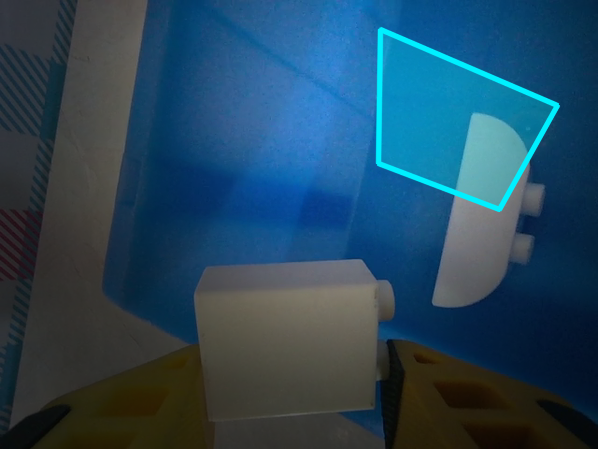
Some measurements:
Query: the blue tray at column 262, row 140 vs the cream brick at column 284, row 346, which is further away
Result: the blue tray
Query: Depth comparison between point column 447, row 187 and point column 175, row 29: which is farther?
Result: point column 447, row 187
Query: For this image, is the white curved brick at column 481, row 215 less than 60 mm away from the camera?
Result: no
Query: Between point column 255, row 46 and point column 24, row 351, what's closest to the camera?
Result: point column 255, row 46
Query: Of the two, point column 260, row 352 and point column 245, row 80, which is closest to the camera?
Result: point column 260, row 352
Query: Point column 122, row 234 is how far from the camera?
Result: 91 mm
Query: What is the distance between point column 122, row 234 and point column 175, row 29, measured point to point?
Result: 51 mm
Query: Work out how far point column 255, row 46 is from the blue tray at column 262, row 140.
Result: 27 mm
